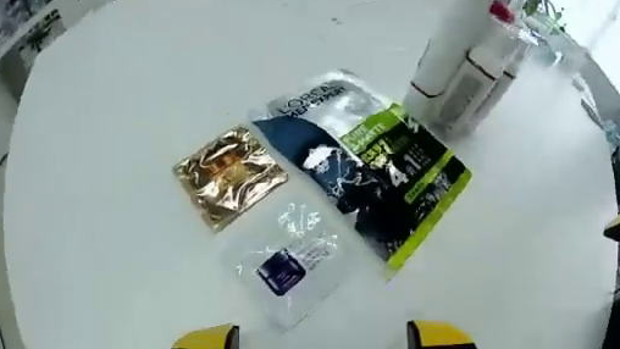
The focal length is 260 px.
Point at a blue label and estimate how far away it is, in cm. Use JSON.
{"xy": [287, 264], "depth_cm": 15.0}
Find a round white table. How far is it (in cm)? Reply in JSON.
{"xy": [136, 82], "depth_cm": 19.5}
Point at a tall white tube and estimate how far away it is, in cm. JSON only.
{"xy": [464, 16], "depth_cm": 11.3}
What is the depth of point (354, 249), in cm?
15.9
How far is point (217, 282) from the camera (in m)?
0.139
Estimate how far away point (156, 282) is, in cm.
13.1
